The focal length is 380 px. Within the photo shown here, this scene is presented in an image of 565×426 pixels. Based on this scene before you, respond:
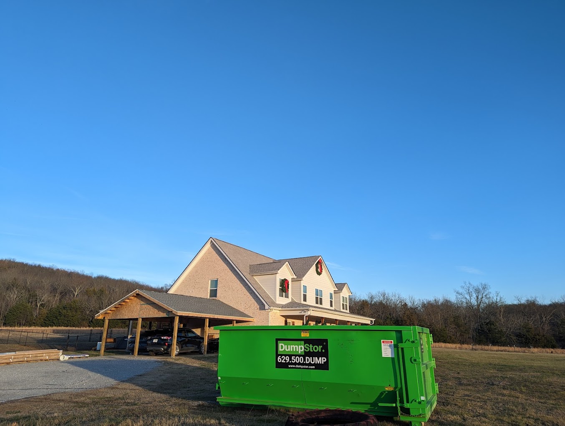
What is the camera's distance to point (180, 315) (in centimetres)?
2105

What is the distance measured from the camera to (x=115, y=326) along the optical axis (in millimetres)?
61688

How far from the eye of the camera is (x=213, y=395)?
10.0 meters

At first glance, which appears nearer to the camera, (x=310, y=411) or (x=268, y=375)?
(x=310, y=411)

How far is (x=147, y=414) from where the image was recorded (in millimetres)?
7574

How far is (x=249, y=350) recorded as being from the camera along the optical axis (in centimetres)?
837

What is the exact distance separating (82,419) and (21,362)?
44.8 ft

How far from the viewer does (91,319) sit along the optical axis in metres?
65.1

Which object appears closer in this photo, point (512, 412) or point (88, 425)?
point (88, 425)

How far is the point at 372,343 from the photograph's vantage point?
7.29 metres

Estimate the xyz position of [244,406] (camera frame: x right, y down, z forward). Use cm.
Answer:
(-83, 425, 842)

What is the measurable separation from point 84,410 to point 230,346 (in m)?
3.20

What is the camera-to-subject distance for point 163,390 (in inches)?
423

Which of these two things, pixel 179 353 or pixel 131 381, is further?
pixel 179 353

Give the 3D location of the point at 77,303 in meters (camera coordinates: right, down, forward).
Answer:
(-37.56, 16.54, 70.06)

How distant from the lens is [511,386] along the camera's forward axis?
1259 centimetres

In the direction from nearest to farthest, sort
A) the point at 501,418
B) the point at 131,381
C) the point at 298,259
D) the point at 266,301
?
the point at 501,418
the point at 131,381
the point at 266,301
the point at 298,259

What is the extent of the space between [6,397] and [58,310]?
65310mm

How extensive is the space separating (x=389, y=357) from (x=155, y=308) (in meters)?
17.9

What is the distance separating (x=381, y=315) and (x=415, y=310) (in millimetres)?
6856

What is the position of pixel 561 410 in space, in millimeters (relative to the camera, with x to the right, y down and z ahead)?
(6347, 4493, 8719)

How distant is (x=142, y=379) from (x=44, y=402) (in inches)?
175

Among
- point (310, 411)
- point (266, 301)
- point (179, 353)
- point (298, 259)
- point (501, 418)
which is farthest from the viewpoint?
point (298, 259)
